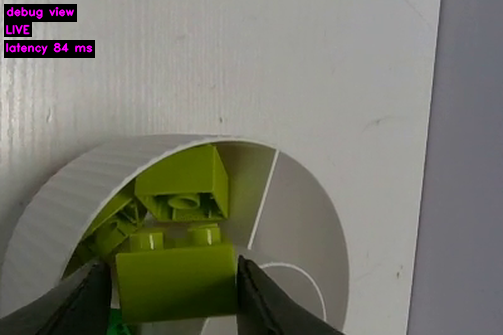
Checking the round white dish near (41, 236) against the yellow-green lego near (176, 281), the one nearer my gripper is the yellow-green lego.
